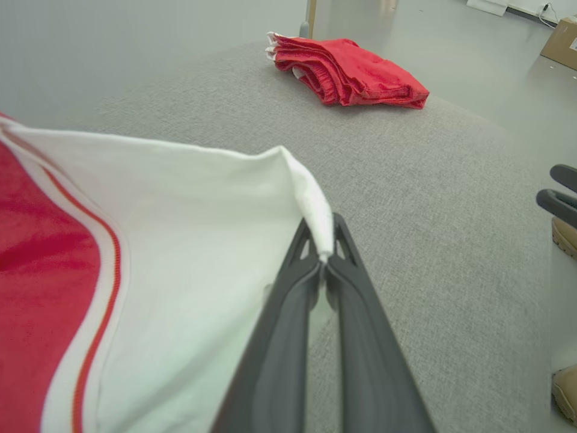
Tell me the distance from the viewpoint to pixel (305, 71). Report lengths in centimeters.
Approximately 34.2cm
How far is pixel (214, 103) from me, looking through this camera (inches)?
Approximately 12.6in
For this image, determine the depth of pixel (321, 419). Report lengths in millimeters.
Approximately 145mm
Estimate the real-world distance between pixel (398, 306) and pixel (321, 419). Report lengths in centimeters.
Approximately 8.4cm
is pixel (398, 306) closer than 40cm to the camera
Yes
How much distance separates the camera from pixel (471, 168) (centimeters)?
Approximately 31.4cm
